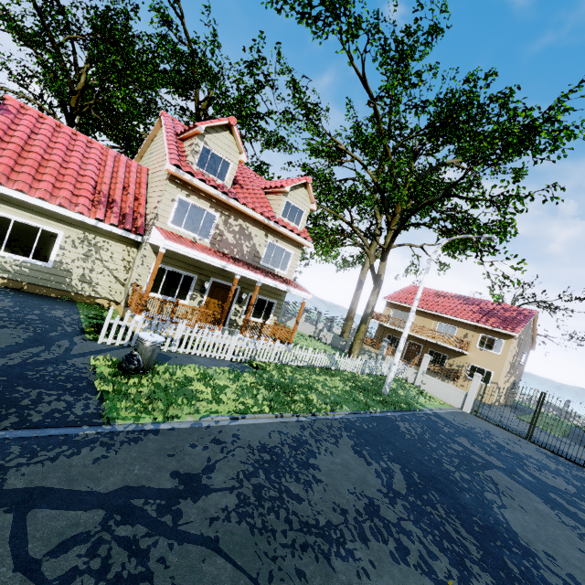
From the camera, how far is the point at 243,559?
3.60 m

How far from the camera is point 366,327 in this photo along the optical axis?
21.4 meters

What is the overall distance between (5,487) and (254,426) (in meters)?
4.51

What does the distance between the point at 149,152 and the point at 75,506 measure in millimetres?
16564

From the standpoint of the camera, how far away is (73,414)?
517 centimetres

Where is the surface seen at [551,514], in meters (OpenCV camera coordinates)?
(7.06, 6.04, 7.97)

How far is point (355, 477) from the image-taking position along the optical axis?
6.34 m

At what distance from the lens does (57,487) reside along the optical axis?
12.1 feet

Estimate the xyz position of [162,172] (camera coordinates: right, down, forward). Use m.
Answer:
(-5.70, -5.26, 12.79)

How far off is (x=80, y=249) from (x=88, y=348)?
5.32m

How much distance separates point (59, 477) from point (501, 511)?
9.25 meters

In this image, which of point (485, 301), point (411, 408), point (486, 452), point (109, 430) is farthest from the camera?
point (485, 301)

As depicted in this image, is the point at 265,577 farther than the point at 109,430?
No

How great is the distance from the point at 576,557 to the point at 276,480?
22.4 ft

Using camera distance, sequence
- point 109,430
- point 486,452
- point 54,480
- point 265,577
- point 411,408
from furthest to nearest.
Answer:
point 411,408
point 486,452
point 109,430
point 54,480
point 265,577

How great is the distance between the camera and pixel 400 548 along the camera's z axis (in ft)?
15.4

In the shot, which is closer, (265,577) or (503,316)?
(265,577)

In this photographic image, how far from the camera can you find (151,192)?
1327cm

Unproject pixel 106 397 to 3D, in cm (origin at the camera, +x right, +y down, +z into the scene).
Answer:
(-383, 215, 602)

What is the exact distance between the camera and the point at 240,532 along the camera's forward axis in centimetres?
397

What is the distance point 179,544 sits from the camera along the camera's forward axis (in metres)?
3.51

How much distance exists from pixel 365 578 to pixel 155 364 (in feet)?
21.9

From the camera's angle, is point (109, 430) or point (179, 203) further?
point (179, 203)
